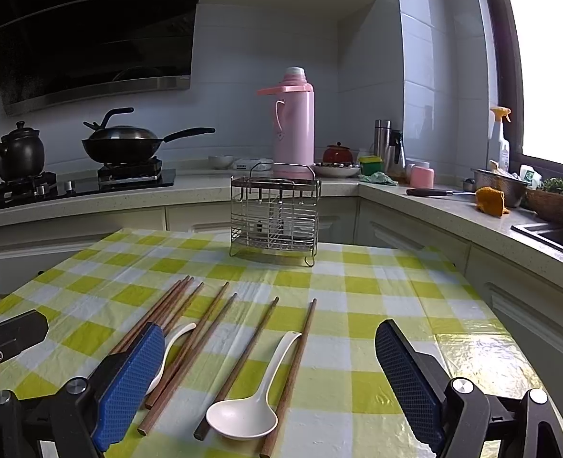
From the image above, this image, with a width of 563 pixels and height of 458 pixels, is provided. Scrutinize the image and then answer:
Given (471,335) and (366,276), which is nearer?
(471,335)

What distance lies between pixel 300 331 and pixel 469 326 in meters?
0.245

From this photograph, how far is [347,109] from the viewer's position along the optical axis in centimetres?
134.8

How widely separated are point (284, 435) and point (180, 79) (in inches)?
49.46

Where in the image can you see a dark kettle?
(18, 152)

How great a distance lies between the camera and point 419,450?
17.3cm

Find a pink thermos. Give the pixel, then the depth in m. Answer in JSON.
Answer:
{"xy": [292, 119], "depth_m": 0.874}

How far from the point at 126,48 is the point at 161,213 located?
778 mm

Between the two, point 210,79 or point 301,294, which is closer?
point 301,294

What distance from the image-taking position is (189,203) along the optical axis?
2.443 feet

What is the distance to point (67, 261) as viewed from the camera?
1.652 ft

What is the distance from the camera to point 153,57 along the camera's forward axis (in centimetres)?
96.8

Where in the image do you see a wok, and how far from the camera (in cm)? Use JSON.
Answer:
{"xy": [125, 145], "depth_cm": 82.8}

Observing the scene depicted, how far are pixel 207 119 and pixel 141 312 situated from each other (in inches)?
43.29

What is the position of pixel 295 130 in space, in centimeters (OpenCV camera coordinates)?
(4.5, -30.9, 88.4)

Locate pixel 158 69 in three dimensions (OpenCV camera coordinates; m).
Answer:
(-0.496, -0.668, 1.012)

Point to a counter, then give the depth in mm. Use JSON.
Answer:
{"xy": [154, 204], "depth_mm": 717}

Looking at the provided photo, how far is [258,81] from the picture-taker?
50.21 inches

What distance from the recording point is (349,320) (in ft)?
1.201

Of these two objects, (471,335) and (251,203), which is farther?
(251,203)

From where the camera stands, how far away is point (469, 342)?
1.003 ft
